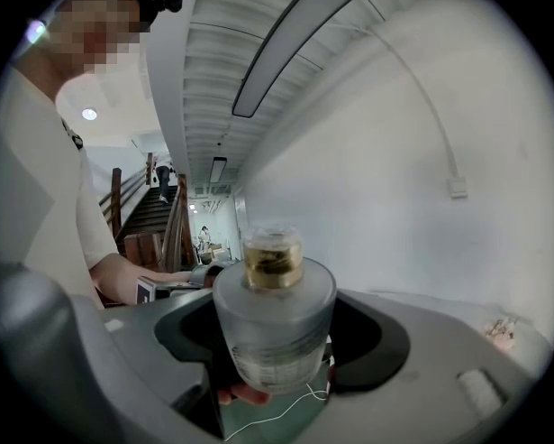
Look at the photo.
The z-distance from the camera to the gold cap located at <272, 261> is 7.5 centimetres.
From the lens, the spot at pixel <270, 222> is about 198.8 centimetres away.
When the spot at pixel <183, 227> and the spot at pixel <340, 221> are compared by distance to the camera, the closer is the spot at pixel <340, 221>.
